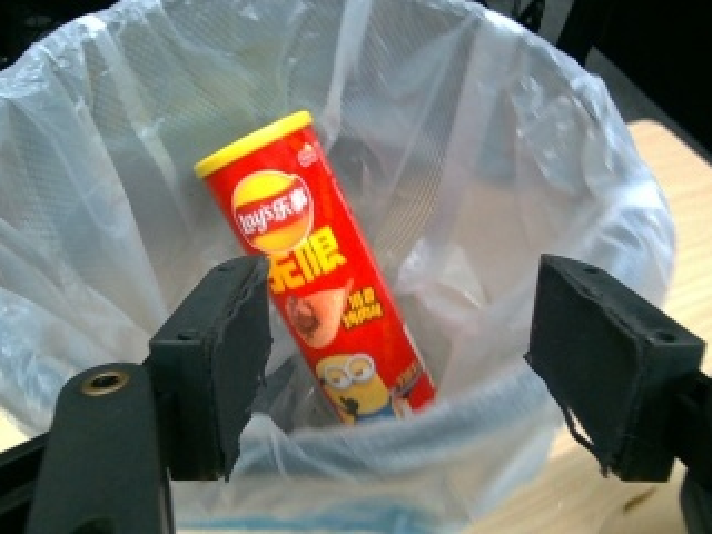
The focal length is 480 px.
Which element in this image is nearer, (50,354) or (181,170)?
(50,354)

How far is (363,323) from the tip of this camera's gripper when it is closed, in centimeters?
9.6

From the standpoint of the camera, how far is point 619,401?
7.4 cm

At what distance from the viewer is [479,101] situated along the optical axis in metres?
0.24

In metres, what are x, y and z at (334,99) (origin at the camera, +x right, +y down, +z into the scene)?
(-0.012, -0.096, 0.275)

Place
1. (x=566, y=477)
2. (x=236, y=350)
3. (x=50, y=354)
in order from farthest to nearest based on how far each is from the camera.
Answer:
1. (x=566, y=477)
2. (x=50, y=354)
3. (x=236, y=350)

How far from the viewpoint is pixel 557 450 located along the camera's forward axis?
375 millimetres

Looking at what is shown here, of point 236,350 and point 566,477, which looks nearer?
point 236,350

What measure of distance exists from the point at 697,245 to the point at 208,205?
1.645 feet

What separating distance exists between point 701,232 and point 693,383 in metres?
0.56

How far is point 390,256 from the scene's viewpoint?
32.2 centimetres

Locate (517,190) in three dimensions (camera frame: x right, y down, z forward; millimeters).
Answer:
(81, -38, 240)

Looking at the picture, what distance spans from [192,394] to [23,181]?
0.15 metres

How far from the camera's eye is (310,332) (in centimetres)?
20.7

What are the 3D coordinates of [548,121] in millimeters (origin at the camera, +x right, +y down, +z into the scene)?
(86, -65, 214)

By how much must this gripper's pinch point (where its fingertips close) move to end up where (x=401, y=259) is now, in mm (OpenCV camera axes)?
(19, -13, 206)

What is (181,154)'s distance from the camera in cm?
26.1

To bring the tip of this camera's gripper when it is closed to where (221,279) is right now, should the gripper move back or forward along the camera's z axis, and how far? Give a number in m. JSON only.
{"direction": "back", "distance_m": 0.021}

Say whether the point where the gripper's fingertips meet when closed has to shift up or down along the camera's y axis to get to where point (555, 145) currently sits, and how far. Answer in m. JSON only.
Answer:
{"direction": "up", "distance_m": 0.061}

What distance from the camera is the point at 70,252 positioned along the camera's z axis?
19.6 cm

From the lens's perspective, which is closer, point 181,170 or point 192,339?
point 192,339

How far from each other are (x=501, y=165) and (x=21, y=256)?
20.8cm

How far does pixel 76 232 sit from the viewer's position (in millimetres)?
200

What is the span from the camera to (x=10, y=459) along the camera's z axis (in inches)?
2.43

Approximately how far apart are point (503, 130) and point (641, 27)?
176.8 cm

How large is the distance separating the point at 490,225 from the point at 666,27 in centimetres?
170.2

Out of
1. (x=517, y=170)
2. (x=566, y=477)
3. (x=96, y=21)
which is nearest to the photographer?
(x=96, y=21)
